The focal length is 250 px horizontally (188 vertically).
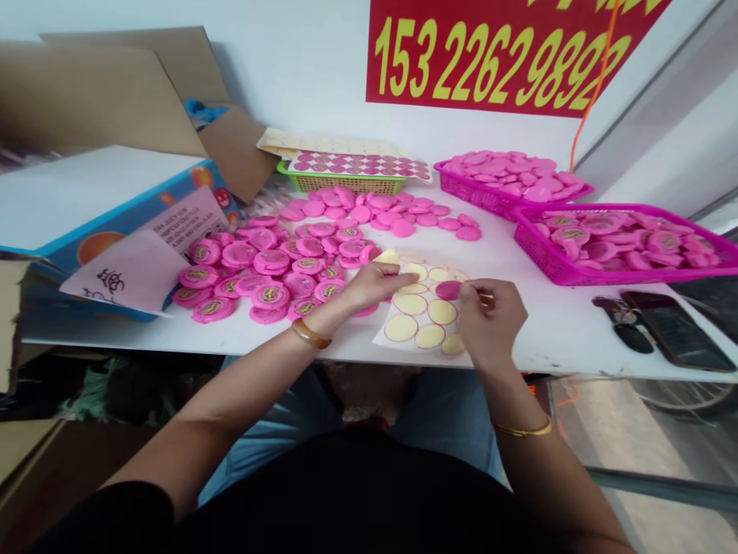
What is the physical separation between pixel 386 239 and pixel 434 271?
0.743 feet

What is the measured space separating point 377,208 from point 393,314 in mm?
402

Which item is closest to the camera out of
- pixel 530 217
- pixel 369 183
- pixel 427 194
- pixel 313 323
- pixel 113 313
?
pixel 313 323

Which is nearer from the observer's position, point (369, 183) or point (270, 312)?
point (270, 312)

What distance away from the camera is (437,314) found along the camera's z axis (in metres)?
0.308

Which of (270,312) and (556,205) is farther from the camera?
(556,205)

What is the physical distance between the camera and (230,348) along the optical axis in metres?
0.363

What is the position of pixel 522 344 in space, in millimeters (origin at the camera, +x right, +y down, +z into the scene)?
(230, 134, 381)

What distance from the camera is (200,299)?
0.406m

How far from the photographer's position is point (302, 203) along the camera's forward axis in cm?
62.8

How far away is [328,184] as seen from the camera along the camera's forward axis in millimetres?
652

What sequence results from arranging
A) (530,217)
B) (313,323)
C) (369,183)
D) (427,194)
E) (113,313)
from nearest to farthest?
1. (313,323)
2. (113,313)
3. (530,217)
4. (369,183)
5. (427,194)

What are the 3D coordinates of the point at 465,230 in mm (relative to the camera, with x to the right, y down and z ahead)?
(224, -143, 580)

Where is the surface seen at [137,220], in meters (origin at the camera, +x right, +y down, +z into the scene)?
(-0.294, -0.096, 0.323)

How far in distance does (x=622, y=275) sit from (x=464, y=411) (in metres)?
0.397

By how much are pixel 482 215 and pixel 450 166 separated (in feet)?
0.638

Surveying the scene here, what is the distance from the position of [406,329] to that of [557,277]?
0.360 meters

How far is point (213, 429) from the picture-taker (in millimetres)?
244

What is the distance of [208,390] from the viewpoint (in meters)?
0.262

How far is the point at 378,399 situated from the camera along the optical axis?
96.6cm

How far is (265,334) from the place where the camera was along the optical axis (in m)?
0.377

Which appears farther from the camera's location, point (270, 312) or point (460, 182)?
point (460, 182)

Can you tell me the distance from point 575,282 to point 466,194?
40.6 cm
